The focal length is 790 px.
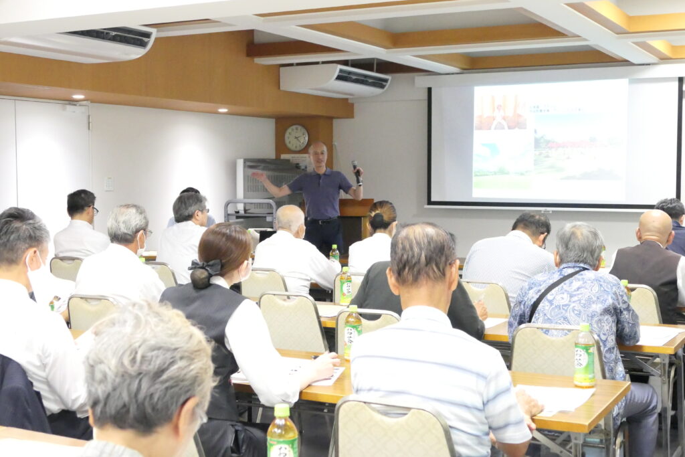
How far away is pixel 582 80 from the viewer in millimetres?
9242

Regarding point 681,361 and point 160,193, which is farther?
point 160,193

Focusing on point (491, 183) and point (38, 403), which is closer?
point (38, 403)

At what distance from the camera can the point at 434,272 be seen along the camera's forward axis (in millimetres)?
2162

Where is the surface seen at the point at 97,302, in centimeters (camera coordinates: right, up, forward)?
(-124, -37, 399)

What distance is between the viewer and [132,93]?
726 centimetres

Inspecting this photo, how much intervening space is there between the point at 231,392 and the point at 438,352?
1.05 metres

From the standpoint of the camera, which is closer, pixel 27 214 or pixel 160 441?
pixel 160 441

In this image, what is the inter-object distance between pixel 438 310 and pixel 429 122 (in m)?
8.29

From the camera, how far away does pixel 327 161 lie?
11.0m

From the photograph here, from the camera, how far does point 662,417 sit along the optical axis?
425cm

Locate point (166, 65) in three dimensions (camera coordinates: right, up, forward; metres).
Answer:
(-1.71, 1.59, 7.67)

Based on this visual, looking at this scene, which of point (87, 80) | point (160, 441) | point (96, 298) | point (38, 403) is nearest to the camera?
point (160, 441)

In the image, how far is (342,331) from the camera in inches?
146

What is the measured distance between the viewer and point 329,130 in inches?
430

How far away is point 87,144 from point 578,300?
577cm

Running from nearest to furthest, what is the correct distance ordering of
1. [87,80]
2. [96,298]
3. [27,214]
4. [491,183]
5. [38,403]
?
1. [38,403]
2. [27,214]
3. [96,298]
4. [87,80]
5. [491,183]

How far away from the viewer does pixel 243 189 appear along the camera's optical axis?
9602 millimetres

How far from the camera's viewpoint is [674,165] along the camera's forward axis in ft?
29.1

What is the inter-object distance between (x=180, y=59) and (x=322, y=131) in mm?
3206

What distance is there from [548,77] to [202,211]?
5252 mm

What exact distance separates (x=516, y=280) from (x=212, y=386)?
3.91m

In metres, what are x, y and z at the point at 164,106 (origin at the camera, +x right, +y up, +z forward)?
(-1.92, 1.31, 8.48)
